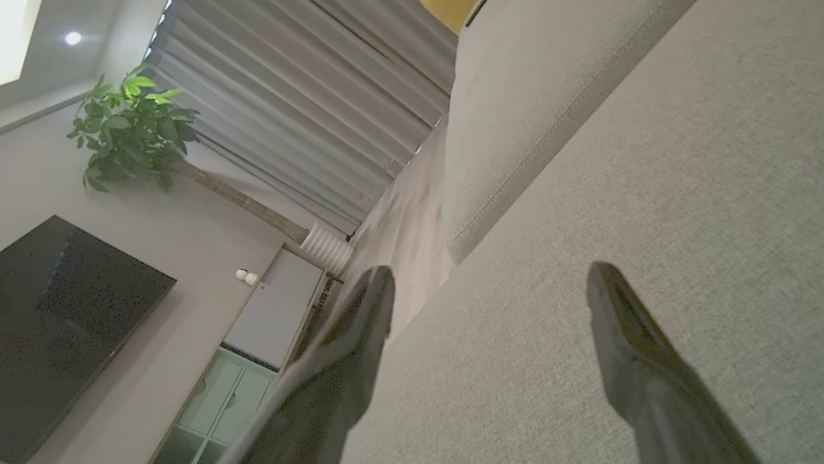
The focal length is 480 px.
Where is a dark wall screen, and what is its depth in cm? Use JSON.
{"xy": [9, 339], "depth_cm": 206.0}
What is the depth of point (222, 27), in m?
3.57
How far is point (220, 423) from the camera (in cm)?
215.2
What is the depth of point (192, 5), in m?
3.48
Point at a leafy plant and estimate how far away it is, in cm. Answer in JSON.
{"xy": [129, 130], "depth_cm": 299.3}
